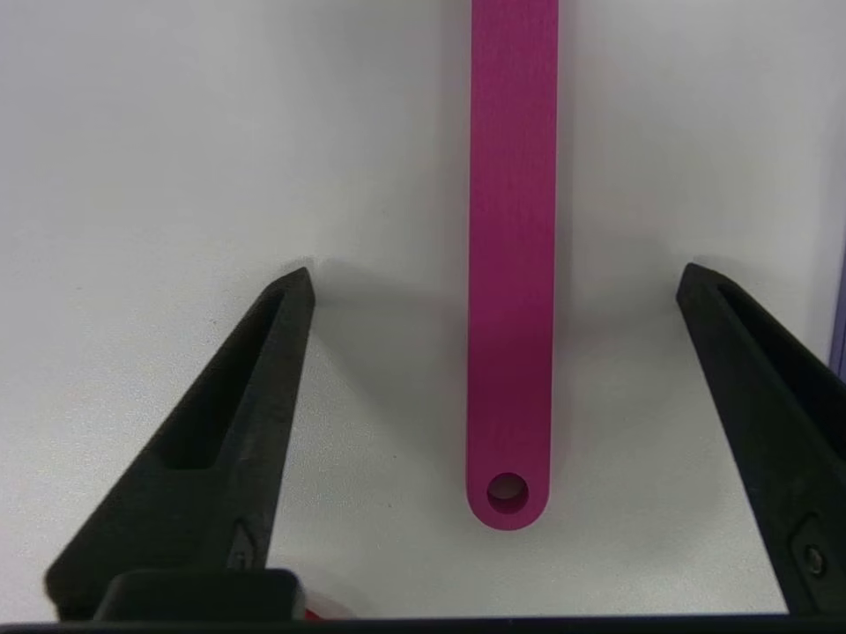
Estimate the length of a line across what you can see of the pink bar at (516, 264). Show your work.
Physical span: about 1.8 cm
Opposite edges: (468, 264), (553, 265)
Span in the image = sqrt((553 - 468)^2 + (265 - 264)^2) = 85 px
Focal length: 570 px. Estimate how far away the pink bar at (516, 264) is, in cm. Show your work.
Depth = focal length * physical span / span in the image = 570 * 1.8 / 85 = 12.1 cm
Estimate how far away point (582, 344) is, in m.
0.130
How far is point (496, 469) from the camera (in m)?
0.121
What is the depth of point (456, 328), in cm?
13.1
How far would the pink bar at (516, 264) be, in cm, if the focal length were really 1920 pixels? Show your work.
Depth = focal length * physical span / span in the image = 1920 * 1.8 / 85 = 40.7 cm
